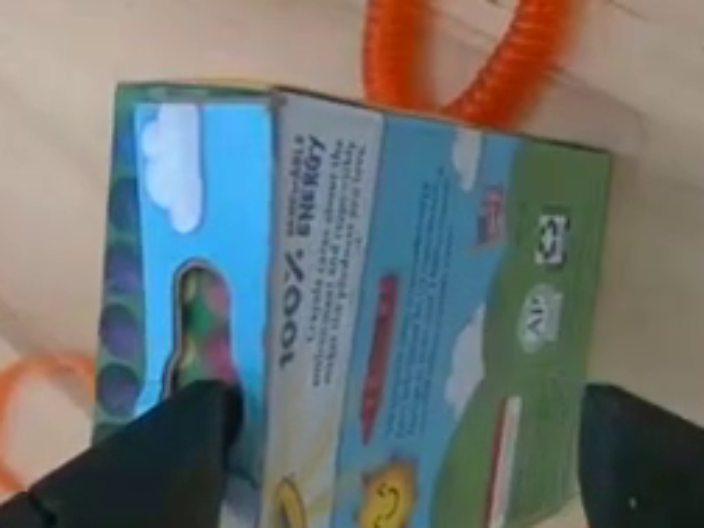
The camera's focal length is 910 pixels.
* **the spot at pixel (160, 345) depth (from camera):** 0.107 m.
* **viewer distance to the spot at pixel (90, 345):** 0.264 m.
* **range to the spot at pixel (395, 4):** 0.199 m.
